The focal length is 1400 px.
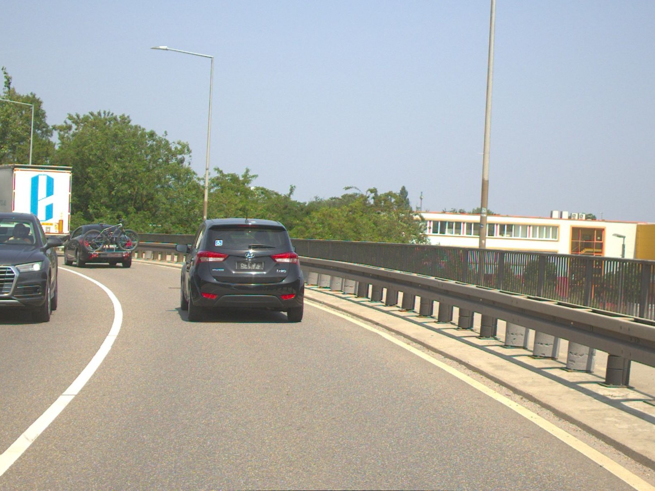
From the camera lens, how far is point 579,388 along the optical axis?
1263 centimetres

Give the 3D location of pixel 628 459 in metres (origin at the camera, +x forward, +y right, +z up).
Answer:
(9.16, 1.96, -1.39)

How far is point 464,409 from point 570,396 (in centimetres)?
112

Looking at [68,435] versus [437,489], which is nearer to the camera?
[437,489]

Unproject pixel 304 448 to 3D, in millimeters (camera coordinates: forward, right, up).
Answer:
(9555, -157, -1375)

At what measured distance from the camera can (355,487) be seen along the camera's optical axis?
813 cm

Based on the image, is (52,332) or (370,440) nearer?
(370,440)

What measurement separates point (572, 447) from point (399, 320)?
453 inches

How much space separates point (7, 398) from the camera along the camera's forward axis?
12227 mm

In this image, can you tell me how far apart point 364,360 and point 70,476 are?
7.73 meters

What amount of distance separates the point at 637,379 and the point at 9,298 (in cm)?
1137

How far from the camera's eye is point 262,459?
361 inches

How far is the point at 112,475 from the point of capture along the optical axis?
8.61 meters

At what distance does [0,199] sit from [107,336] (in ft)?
159

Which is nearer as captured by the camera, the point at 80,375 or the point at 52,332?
the point at 80,375

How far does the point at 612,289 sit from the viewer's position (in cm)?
2176

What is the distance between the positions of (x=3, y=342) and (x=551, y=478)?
34.5 feet

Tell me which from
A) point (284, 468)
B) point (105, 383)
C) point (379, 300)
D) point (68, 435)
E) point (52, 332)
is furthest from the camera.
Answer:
point (379, 300)

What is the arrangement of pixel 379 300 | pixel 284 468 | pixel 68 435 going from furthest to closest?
pixel 379 300, pixel 68 435, pixel 284 468

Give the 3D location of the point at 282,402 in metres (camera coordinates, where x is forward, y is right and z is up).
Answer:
(11.95, -0.38, -1.33)

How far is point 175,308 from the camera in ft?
80.6

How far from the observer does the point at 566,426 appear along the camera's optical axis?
10.7 m

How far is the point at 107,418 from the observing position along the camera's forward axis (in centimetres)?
1099
